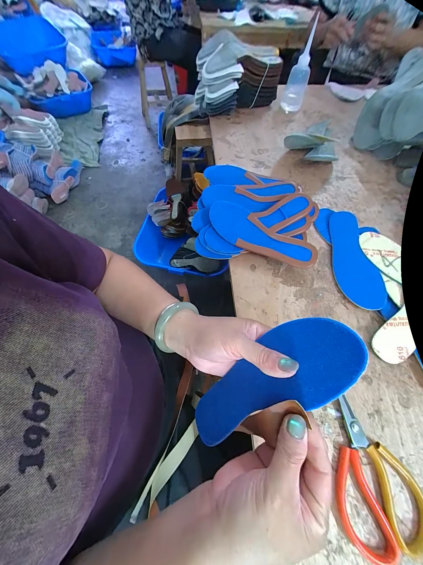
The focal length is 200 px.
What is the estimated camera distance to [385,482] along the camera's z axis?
10.08 inches

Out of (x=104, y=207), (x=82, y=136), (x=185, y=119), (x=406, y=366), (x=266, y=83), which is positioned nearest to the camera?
(x=406, y=366)

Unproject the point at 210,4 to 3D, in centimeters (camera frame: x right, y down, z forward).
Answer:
(-0.8, -157.9, 115.2)

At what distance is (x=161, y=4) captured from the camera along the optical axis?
1380mm

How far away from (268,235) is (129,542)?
0.442 meters

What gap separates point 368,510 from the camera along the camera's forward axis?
9.69 inches

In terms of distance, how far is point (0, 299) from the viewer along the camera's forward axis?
0.139 m

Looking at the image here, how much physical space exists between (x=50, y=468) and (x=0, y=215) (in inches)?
7.42

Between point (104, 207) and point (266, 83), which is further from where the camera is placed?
point (104, 207)

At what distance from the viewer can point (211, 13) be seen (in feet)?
3.975

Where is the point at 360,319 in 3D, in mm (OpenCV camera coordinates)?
(261, 65, 353)

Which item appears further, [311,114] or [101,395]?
[311,114]

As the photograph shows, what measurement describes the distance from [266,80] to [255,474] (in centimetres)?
86.9

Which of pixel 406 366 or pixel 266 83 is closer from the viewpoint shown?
pixel 406 366

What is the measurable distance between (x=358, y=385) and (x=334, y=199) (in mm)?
399

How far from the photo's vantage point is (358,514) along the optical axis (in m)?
0.244

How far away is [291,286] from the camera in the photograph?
1.241ft

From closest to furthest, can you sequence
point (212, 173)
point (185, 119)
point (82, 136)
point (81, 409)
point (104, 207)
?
point (81, 409), point (212, 173), point (185, 119), point (104, 207), point (82, 136)

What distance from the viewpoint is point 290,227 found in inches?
15.51

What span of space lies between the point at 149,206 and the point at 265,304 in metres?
1.007

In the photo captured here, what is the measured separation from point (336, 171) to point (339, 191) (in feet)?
0.238

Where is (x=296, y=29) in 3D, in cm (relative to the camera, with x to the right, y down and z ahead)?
(47.7, -141.6, 113.6)

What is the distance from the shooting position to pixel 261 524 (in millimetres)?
144
